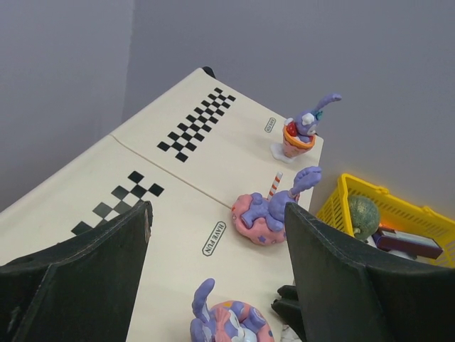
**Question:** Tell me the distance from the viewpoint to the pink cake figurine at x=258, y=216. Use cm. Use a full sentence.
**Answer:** The pink cake figurine at x=258, y=216 appears at a camera distance of 27.2 cm.

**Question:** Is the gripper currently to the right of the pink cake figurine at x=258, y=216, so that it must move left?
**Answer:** nope

